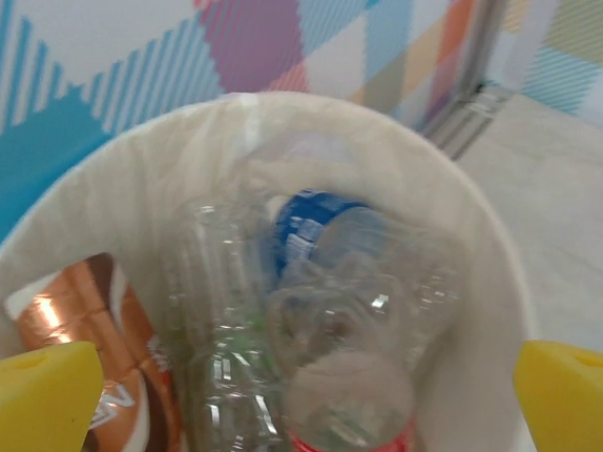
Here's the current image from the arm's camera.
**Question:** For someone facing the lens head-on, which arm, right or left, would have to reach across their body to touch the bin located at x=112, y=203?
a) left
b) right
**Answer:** a

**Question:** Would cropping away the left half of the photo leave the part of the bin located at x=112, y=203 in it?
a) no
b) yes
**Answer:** a

